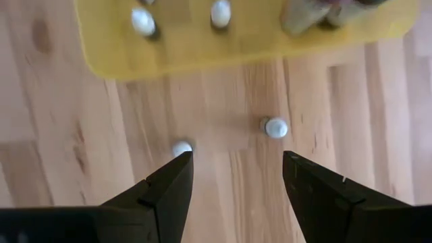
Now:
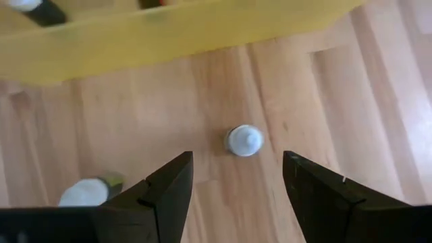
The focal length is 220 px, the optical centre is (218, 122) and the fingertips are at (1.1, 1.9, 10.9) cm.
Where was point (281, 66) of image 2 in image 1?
[304, 75]
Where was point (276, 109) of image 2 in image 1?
[297, 105]
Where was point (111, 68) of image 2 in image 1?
[191, 71]
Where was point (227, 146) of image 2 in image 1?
[261, 127]
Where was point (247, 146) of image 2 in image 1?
[277, 133]
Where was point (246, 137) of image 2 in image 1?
[278, 128]
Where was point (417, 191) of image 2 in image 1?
[384, 171]
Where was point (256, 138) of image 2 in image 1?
[284, 129]
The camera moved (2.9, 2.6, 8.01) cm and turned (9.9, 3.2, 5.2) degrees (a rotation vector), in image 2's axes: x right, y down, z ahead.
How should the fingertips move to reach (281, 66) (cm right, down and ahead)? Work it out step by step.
Match in image 1: (304, 75)
Lens distortion: small
With the camera's turn undone = (304, 75) rotated by (-9.9, -3.2, -5.2) degrees = (286, 108)
Parallax in y = 108 − 66 = 42 px
Pixels from centre = 108 − 122 = -14 px
Depth = (focal length × move down − pixels from centre × move ahead) ÷ parallax = (220 × 2.6 − (-14) × 8.01) ÷ 42 = (572 − (-112.14)) ÷ 42 = 684.14 ÷ 42 = 16.3 cm
Right of the camera = (x − centre x) × depth ÷ focal length = (281 − 218) × 16.3 ÷ 220 = 4.7 cm
Down from the camera = (y − centre y) × depth ÷ focal length = (66 − 122) × 16.3 ÷ 220 = -4.1 cm
From the fingertips = (right, down, depth) − fingertips = (4.7, -4.1, 16.3) − (1.1, 1.9, 10.9) = (3.6, -6.0, 5.4) cm
Between the fingers? no
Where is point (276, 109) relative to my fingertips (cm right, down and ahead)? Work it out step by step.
Match in image 1: (297, 105)
Lens distortion: small
With the camera's turn undone = (297, 105) rotated by (-9.9, -3.2, -5.2) degrees = (283, 137)
Parallax in y = 137 − 109 = 28 px
Pixels from centre = 137 − 122 = 15 px
Depth = (focal length × move down − pixels from centre × move ahead) ÷ parallax = (220 × 2.6 − 15 × 8.01) ÷ 28 = (572 − 120.15) ÷ 28 = 451.85 ÷ 28 = 16.1 cm
Right of the camera = (x − centre x) × depth ÷ focal length = (276 − 218) × 16.1 ÷ 220 = 4.2 cm
Down from the camera = (y − centre y) × depth ÷ focal length = (109 − 122) × 16.1 ÷ 220 = -1.0 cm
From the fingertips = (right, down, depth) − fingertips = (4.2, -1.0, 16.1) − (1.1, 1.9, 10.9) = (3.1, -2.9, 5.2) cm
Between the fingers? no
